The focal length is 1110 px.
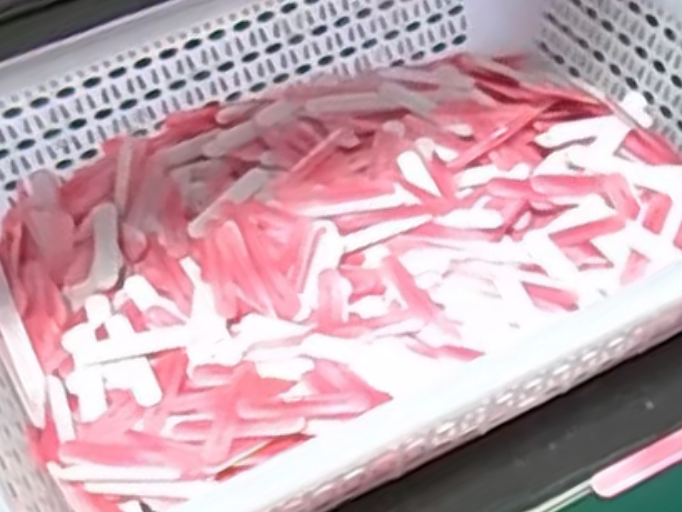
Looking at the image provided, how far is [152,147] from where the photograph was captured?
1.732 ft

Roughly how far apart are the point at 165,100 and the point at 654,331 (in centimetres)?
25.5

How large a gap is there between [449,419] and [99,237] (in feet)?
0.610

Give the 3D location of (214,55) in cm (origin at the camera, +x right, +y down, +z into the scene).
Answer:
(-6.2, -9.7, 54.2)

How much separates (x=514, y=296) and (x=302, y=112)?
147mm

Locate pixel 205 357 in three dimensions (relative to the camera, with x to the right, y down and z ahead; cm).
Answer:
(-5.6, 4.2, 45.6)

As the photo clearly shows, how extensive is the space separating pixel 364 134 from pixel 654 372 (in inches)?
6.86

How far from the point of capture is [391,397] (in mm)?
433

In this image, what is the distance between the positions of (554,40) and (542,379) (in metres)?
0.227

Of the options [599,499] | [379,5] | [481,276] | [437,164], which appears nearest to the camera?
[599,499]

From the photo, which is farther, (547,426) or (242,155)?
(242,155)

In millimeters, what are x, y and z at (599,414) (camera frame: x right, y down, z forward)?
(103, 63, 439)

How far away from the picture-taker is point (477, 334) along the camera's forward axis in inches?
17.72

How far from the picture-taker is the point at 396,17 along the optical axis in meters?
0.573

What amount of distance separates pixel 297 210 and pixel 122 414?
12.1 centimetres

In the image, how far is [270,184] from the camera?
0.512 m

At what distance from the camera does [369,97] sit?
541 mm

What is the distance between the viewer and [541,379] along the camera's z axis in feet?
1.376

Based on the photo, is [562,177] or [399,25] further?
[399,25]

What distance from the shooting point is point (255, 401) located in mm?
434

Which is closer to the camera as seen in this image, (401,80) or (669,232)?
(669,232)

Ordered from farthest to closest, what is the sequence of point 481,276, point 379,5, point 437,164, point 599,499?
point 379,5
point 437,164
point 481,276
point 599,499

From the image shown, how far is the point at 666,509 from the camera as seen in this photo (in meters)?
0.411
